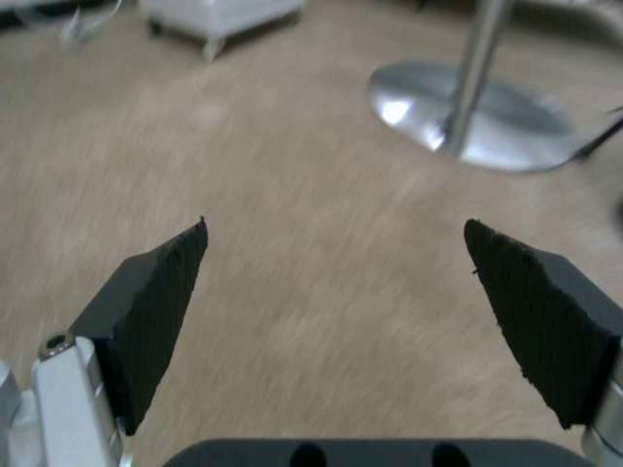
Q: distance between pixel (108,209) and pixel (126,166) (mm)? Around 104 millimeters.
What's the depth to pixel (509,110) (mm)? Around 863 millimeters.
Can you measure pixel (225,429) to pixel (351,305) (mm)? Around 193 millimeters.
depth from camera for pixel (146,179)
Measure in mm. Around 565 millimeters.
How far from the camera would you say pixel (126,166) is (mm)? Around 586 millimeters.
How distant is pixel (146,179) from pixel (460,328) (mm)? Around 543 millimeters.
